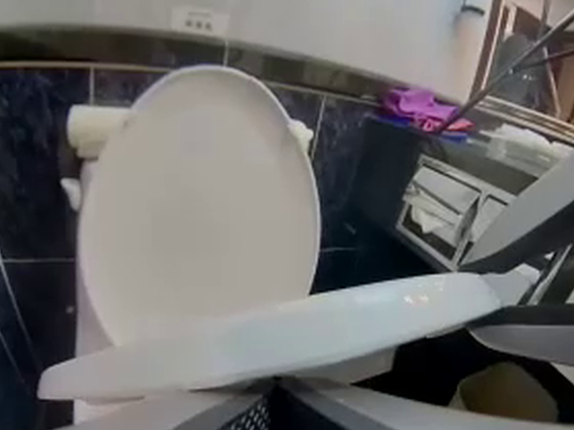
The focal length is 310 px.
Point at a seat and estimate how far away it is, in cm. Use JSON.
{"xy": [300, 328], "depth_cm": 8.9}
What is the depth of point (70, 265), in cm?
62.2
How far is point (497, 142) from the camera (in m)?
0.619
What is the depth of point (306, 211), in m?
0.482
